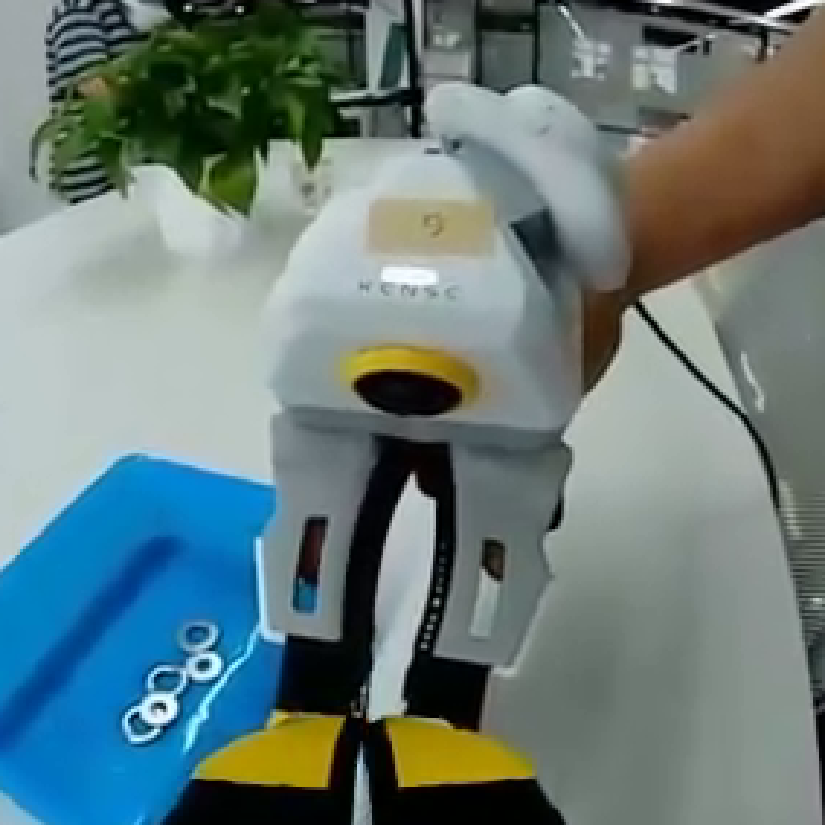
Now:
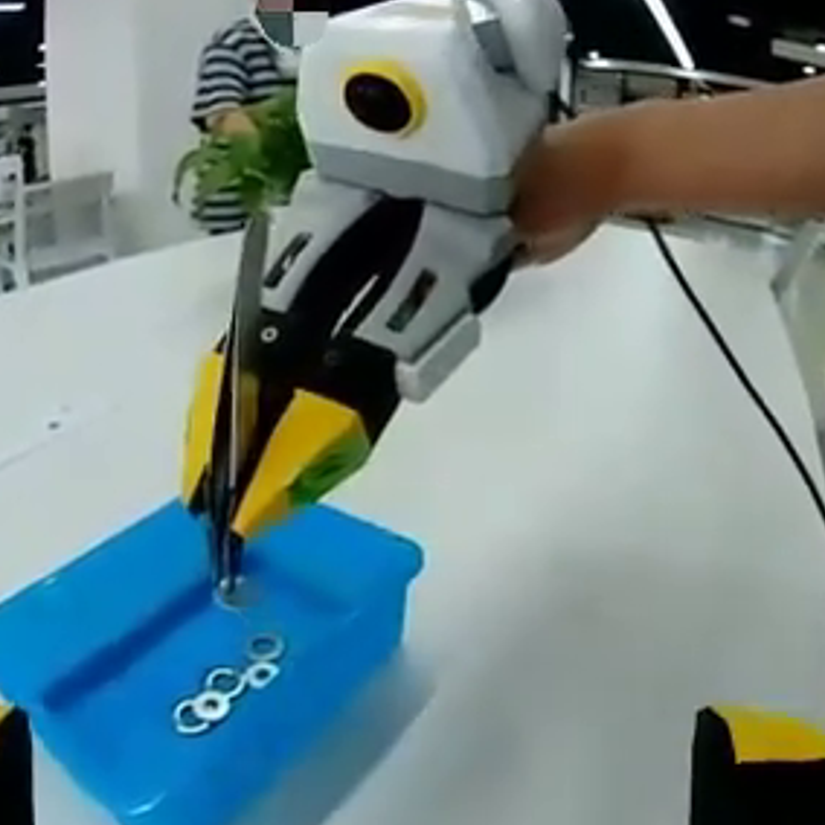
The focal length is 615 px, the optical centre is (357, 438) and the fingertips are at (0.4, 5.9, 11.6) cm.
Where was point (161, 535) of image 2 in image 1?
[72, 534]
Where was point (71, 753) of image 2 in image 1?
[26, 793]
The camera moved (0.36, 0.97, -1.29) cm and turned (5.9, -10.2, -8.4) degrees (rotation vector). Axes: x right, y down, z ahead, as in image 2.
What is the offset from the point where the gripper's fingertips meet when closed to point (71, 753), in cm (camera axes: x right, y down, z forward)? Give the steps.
Same point in image 1: (26, 793)
Lens distortion: too large to triangulate
Depth ≈ 16.3 cm
Right of the camera ≈ -9.2 cm
Down from the camera ≈ 10.1 cm
From the fingertips = (right, down, depth) − fingertips = (-9.2, 10.1, 16.3) − (0.4, 5.9, 11.6) = (-9.6, 4.2, 4.7) cm
Between the fingers? no
